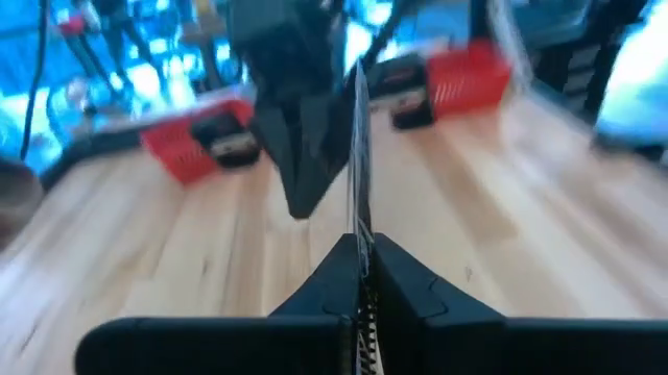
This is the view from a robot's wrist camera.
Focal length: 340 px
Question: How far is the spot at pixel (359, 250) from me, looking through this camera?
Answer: Estimated at 9.2cm.

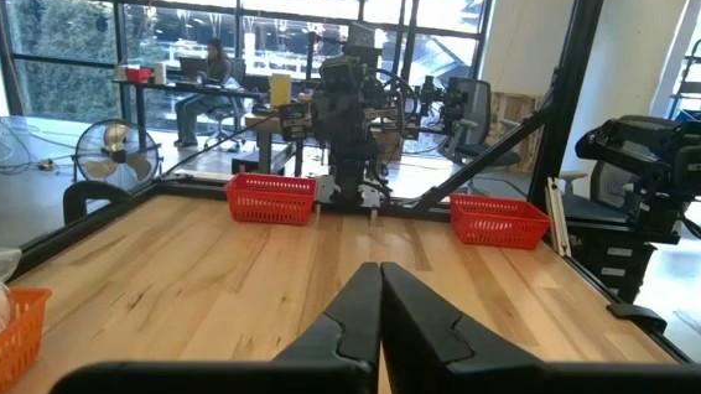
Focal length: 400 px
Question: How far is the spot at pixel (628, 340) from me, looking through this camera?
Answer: Estimated at 44.5cm.

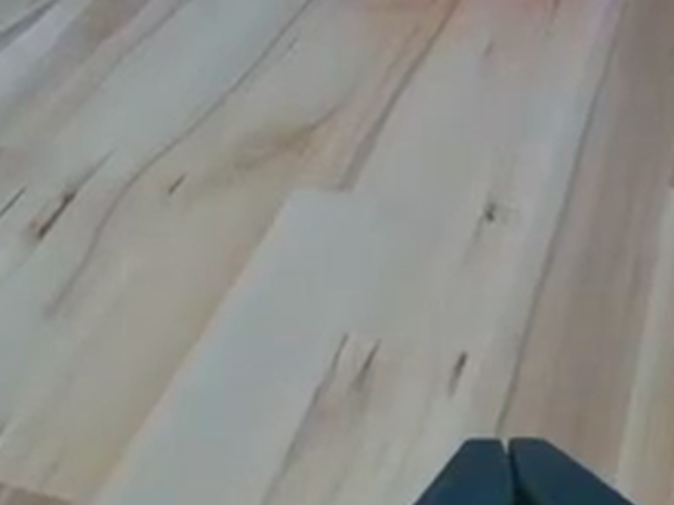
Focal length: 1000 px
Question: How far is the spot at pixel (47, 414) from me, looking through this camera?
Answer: Estimated at 29.4cm.

